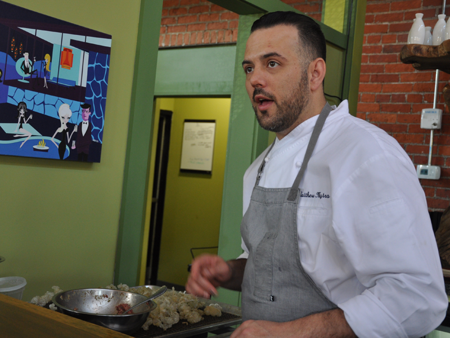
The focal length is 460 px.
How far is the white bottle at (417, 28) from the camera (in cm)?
298.6
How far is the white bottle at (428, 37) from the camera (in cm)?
300.6
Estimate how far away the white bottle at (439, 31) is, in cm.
294.7
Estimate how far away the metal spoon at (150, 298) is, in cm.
137.1
